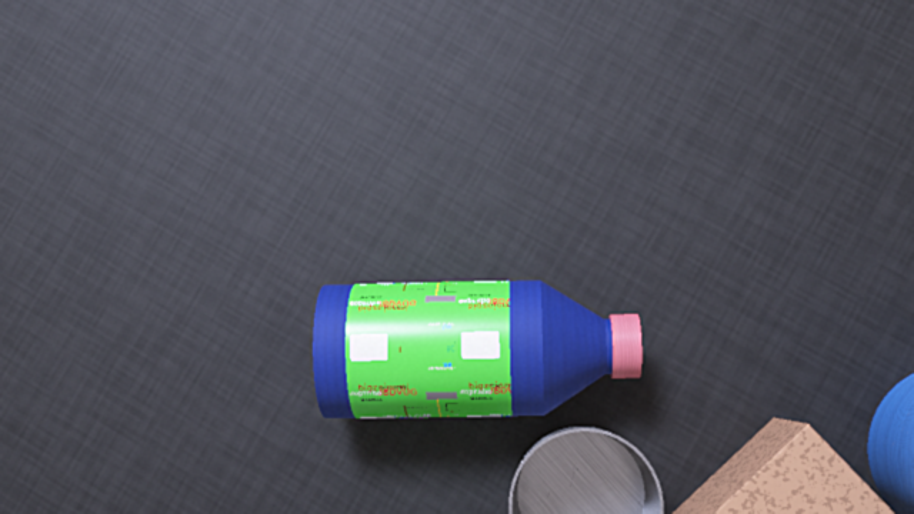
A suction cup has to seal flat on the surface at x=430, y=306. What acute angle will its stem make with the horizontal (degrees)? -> 53
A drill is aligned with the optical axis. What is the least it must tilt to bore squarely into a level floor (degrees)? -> 7
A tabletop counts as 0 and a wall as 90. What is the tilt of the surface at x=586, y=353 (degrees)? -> 34
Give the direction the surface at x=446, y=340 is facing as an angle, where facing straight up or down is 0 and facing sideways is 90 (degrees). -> 6
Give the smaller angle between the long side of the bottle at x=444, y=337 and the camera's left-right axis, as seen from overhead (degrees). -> 1
